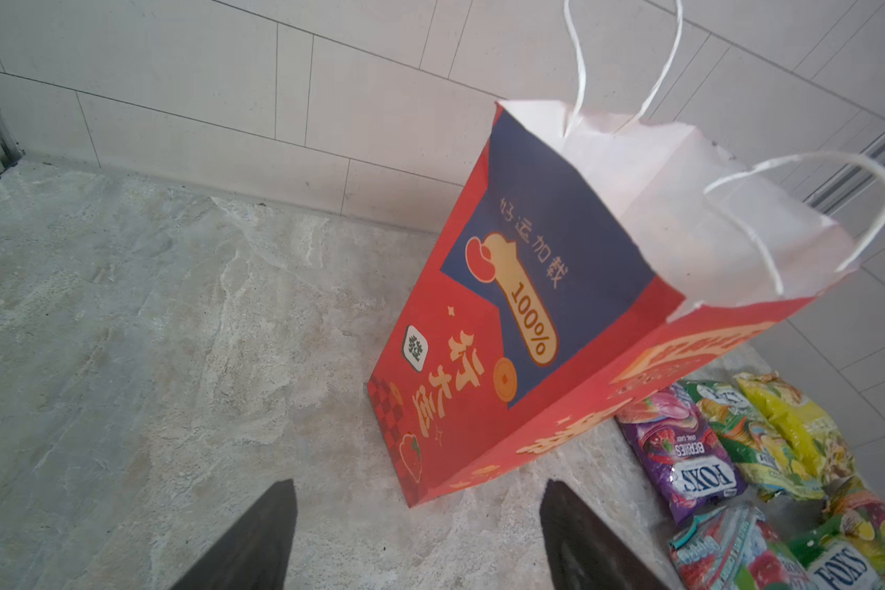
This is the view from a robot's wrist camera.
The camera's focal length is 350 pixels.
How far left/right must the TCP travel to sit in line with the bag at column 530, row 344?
Right: 4.8 cm
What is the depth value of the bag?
15.6 cm
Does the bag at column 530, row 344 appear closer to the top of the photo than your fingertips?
Yes
